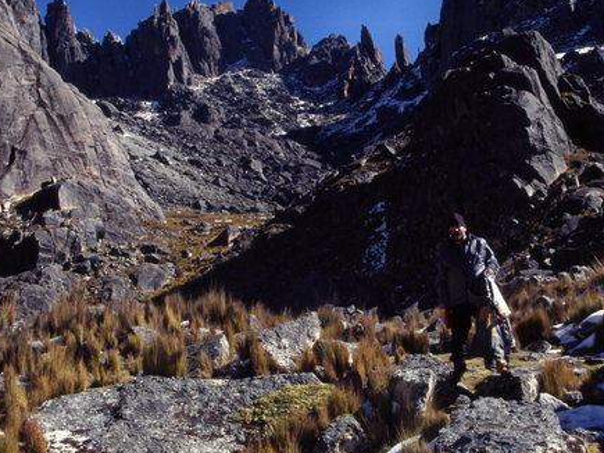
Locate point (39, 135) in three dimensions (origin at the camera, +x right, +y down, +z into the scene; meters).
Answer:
(-16.56, -5.75, 33.87)

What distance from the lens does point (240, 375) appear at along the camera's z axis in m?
7.46

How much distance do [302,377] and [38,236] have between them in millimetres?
22906

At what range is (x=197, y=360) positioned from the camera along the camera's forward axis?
7823mm

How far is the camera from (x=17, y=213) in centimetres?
2962

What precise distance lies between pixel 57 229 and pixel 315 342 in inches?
893

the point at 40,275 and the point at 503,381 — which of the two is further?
the point at 40,275

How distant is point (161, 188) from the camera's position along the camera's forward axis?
54.6 m

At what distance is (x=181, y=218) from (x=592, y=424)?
40865 mm

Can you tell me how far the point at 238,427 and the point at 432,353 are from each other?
3772 mm

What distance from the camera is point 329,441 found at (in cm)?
513

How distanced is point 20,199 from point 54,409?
93.8 ft

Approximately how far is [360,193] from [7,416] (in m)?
23.5

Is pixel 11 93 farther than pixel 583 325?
Yes

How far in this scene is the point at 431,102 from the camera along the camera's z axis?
28.4 metres

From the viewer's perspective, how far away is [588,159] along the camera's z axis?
2306 cm

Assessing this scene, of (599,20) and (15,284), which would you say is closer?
(15,284)

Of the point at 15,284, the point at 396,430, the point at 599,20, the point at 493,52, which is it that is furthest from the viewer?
the point at 599,20

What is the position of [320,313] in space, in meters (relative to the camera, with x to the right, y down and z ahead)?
(0.38, 1.85, 11.70)

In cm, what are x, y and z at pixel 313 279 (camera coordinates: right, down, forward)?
(47, 228, 2343)

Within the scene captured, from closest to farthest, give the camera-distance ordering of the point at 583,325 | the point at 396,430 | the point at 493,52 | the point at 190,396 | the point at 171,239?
the point at 396,430 < the point at 190,396 < the point at 583,325 < the point at 493,52 < the point at 171,239

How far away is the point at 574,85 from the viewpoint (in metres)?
27.8

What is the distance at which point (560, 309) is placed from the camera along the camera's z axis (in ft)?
31.5
